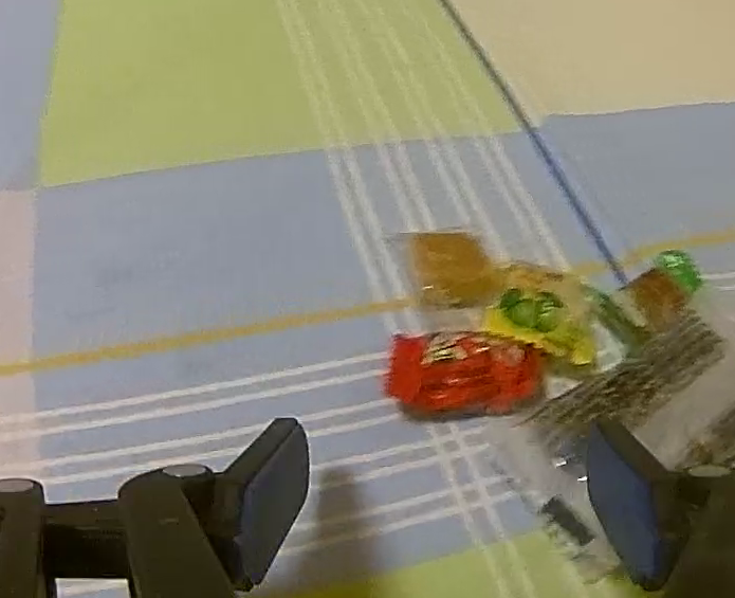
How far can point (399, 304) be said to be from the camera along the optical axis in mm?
225

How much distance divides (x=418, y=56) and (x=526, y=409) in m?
0.167

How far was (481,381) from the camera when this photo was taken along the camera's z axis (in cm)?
19.6

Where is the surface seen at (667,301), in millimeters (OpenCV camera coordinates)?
(85, 1, 215)

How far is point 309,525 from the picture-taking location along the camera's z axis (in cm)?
18.1

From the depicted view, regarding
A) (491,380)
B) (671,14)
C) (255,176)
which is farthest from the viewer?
(671,14)

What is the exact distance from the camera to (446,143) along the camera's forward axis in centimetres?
27.4

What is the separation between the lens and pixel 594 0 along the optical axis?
1.133ft

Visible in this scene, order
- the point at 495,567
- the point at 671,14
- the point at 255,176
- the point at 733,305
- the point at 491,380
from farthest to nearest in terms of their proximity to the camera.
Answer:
1. the point at 671,14
2. the point at 255,176
3. the point at 733,305
4. the point at 491,380
5. the point at 495,567

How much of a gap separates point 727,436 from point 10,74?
0.916 feet

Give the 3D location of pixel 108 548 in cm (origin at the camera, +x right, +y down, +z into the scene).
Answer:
(-3.4, 3.2, 9.5)

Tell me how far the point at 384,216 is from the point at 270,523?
0.142 meters

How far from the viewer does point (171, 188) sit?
9.77 inches

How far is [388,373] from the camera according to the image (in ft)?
0.678

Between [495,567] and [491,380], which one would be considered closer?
[495,567]

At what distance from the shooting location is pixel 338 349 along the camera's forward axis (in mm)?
213

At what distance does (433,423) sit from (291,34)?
183mm

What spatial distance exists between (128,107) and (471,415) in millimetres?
166

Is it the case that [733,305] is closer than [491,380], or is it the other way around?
[491,380]

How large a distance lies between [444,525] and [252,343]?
71 mm

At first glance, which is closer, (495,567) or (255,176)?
(495,567)

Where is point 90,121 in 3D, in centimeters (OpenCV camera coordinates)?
(-10.0, -6.2, 26.6)

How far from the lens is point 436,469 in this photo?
19.2 centimetres
